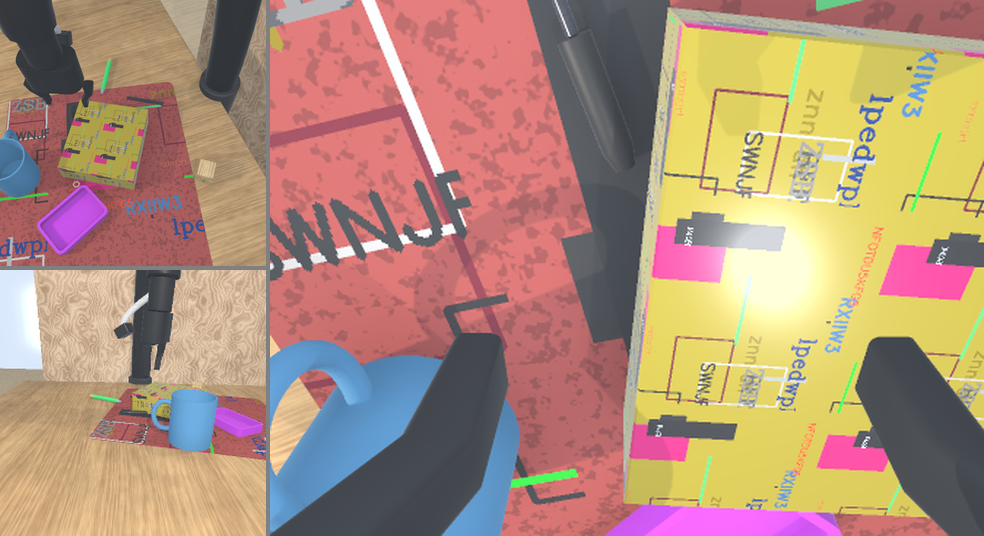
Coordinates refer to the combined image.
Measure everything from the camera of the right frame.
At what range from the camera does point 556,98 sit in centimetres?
18.3

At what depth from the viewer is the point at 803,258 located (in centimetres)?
15.5

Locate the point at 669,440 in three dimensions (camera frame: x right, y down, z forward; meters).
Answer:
(0.014, 0.057, 0.187)

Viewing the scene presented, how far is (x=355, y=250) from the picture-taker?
0.679 feet

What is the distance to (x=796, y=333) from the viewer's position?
167mm

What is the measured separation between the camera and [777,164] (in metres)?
0.143

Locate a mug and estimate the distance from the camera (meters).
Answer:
(344, 449), 0.185 meters

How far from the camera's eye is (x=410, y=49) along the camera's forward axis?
0.577ft

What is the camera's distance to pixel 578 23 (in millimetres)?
173

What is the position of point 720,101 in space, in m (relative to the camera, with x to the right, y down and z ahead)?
(0.022, -0.039, 0.136)

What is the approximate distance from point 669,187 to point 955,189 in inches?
2.91

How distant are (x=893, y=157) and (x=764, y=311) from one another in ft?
0.173

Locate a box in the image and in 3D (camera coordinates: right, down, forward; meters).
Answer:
(854, 247), at (0.062, -0.006, 0.154)

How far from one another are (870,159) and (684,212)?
0.158 feet

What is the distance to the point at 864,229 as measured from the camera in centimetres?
15.1
